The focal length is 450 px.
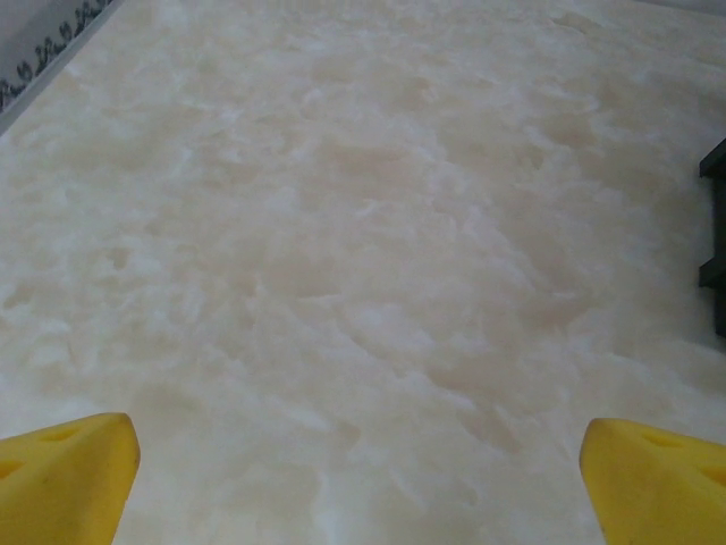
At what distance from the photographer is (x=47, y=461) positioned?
0.07 meters

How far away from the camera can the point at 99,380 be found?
19.9cm

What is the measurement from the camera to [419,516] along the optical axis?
0.18 meters

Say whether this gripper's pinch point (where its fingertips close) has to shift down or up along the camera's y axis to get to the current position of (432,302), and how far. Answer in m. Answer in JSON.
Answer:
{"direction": "up", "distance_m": 0.021}

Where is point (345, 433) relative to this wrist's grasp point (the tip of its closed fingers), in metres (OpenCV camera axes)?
(-0.005, 0.034, 0.101)

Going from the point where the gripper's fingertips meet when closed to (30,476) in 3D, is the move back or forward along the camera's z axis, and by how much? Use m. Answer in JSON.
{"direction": "back", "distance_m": 0.028}

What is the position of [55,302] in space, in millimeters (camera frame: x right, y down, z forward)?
(-148, 13, 217)

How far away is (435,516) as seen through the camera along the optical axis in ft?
0.59

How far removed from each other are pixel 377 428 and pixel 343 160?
0.16 meters

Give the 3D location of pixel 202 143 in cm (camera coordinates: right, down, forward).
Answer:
(-9.6, -8.3, 27.9)

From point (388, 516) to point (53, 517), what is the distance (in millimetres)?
138

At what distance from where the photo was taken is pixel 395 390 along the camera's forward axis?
0.676ft

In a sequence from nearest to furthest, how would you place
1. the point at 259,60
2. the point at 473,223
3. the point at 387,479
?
the point at 387,479 → the point at 473,223 → the point at 259,60

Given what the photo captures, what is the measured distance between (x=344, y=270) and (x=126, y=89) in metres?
0.20

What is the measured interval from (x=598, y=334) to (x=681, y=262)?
0.259 feet

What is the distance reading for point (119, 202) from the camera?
251 mm

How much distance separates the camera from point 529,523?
0.592 feet

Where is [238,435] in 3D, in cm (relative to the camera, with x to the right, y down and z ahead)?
(-5.0, 6.8, 19.1)

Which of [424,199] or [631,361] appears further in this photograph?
[424,199]

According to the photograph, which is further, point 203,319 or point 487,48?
point 487,48

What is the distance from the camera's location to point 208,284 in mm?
228

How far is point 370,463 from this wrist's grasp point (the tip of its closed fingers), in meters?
0.10

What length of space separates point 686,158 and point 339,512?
0.32 m

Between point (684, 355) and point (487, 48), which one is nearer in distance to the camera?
point (684, 355)

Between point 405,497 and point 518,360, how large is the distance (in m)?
0.09

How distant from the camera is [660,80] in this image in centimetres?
34.6

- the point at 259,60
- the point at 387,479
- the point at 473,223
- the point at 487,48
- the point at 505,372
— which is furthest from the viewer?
the point at 487,48
